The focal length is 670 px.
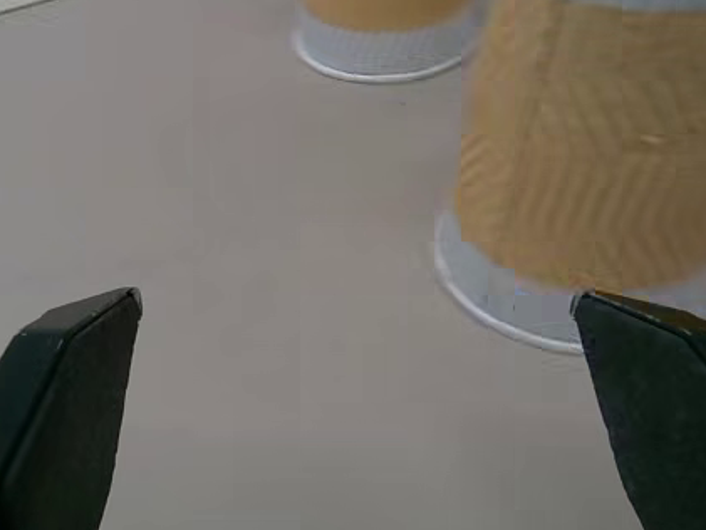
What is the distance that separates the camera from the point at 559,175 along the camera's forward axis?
144 millimetres

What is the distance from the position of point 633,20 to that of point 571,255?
0.170ft

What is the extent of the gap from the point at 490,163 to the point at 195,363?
83 mm

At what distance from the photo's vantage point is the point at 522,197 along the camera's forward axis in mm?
151

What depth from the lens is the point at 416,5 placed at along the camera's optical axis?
22.7 cm

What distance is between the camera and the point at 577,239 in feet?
0.493

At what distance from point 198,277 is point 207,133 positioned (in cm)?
6.8

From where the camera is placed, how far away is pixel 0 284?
17.7 cm

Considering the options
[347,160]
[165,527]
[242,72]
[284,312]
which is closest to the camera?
[165,527]

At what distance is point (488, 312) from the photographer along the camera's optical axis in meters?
0.165

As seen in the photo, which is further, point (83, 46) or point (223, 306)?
point (83, 46)

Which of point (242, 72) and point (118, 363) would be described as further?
point (242, 72)

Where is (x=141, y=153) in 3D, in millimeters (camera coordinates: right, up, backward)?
(-71, 38, -217)

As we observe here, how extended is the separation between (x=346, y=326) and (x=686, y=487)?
3.79 inches

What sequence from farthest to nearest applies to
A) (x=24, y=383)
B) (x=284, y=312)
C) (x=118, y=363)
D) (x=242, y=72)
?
(x=242, y=72), (x=284, y=312), (x=118, y=363), (x=24, y=383)

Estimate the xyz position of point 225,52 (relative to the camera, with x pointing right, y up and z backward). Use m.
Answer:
(-0.051, 0.085, -0.260)

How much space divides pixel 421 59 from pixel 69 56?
0.482 feet

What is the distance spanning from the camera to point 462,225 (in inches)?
6.82

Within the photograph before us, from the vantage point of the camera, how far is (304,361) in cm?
15.7

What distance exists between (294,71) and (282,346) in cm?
12.8

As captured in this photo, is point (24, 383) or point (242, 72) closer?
point (24, 383)

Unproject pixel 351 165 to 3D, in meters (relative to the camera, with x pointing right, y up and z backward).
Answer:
(-0.001, 0.031, -0.208)

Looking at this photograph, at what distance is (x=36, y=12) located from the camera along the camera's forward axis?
300 millimetres
